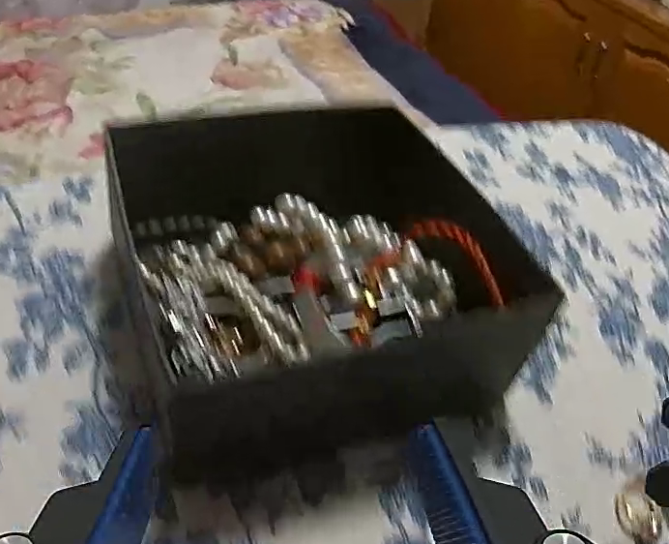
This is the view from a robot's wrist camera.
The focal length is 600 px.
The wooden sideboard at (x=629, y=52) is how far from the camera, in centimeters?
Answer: 126.6
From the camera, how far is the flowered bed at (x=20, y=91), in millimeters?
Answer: 896
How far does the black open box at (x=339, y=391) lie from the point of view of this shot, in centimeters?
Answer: 16.1
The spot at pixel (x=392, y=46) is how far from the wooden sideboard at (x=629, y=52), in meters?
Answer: 0.602
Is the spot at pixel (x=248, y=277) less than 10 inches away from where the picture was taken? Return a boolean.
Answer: true
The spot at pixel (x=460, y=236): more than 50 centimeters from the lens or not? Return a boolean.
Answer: false
